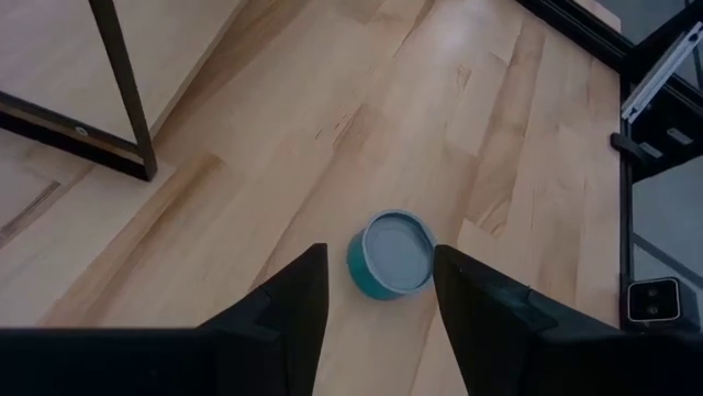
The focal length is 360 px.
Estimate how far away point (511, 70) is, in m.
0.483
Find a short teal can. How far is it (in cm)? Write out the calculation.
Position in the image: (391, 248)
Edge pixels: (391, 210), (391, 298)
Size in the image = 298 - 210 = 88 px
Actual size ≈ 6.8 cm
Depth = focal length · actual size / size in the image = 360 · 6.8 / 88 = 27.8 cm
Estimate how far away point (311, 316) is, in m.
0.078
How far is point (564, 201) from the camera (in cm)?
40.9
